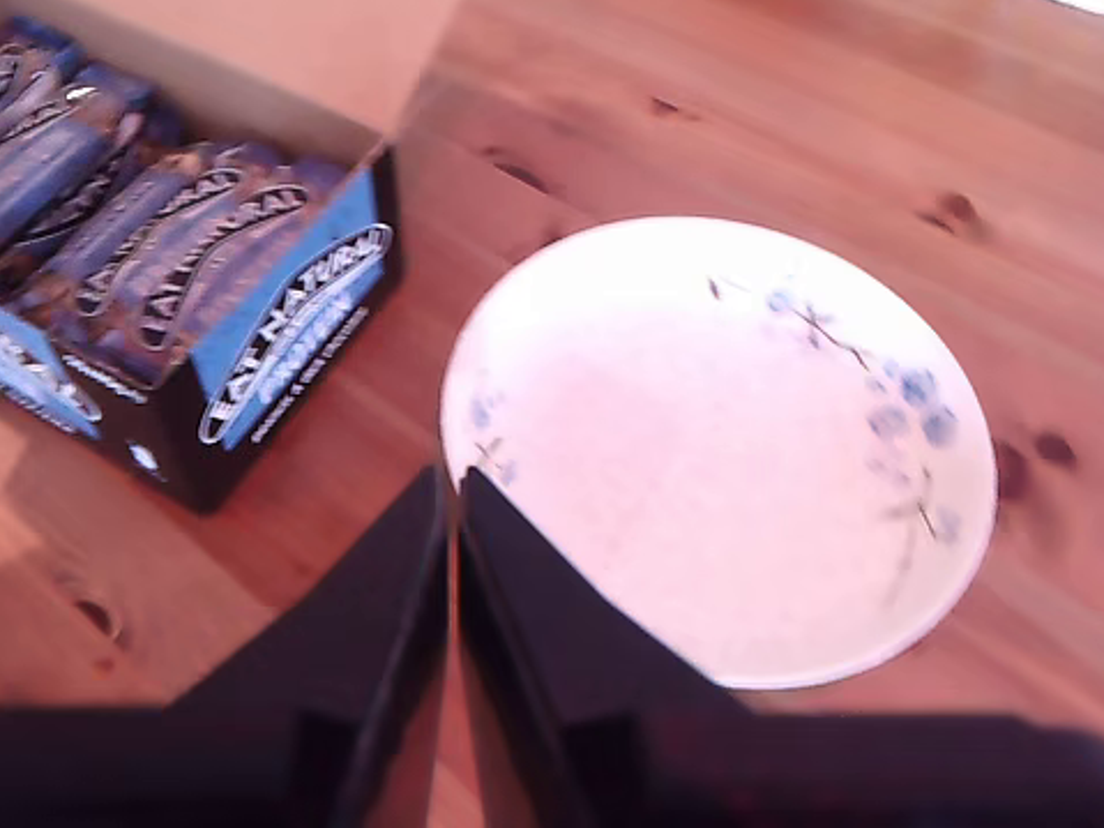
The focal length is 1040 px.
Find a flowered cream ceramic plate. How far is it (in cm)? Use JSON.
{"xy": [713, 411], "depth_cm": 41.3}
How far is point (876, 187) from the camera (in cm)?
50.0
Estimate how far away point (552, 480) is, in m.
0.396
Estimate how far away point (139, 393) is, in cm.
33.7
